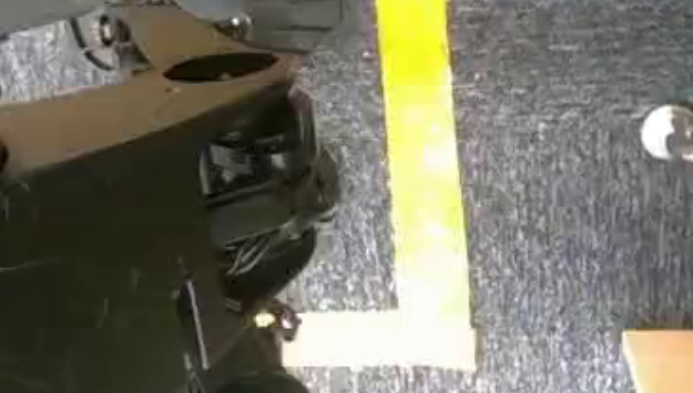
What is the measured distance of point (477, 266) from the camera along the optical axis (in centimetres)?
54.7

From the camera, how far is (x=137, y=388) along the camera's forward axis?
22.2 cm

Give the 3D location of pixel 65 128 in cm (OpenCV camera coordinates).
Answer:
(-7.6, -1.9, 22.1)

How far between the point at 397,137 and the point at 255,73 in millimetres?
260

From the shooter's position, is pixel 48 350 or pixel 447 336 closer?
pixel 48 350

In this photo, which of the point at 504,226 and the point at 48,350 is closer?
the point at 48,350

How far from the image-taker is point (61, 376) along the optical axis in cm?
20.0

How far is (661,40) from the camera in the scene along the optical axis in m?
0.491

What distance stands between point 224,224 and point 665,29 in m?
0.352

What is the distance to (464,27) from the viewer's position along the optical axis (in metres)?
0.502

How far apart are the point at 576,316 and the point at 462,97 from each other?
0.540 ft

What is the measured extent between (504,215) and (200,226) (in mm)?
331

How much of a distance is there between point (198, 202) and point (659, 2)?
0.358m

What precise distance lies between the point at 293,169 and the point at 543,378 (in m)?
0.361

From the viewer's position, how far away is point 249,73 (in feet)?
0.933

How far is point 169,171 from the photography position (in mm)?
224

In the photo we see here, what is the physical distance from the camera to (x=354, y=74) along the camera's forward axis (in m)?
0.521

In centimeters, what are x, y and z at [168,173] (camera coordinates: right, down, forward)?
(-4.8, -0.6, 22.4)

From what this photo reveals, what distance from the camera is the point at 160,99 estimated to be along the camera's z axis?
0.249 m

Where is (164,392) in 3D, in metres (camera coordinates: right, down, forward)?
(-0.050, 0.054, 0.230)

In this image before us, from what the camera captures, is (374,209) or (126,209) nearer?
(126,209)
